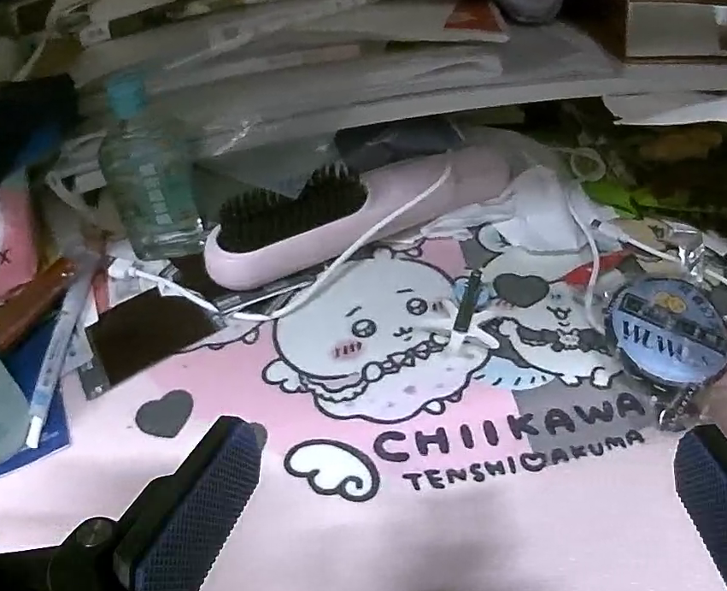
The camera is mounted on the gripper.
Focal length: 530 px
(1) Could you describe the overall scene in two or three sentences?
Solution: A cluttered desk is covered by a mostly pink mat printed with cartoon characters and lettering. On and around it are a pink brush with black bristles, a clear bottle with a teal cap, a white cable, a round blue-labelled container and various papers and packets. Two dark gripper fingers reach in from the lower corners.
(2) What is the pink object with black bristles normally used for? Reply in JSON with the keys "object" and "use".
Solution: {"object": "hairbrush", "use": "brushing and smoothing hair"}
(3) Camera distance of the spot at pixel column 131, row 469 (millimetres)?
Solution: Around 205 millimeters.
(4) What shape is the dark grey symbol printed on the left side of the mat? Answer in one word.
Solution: Heart
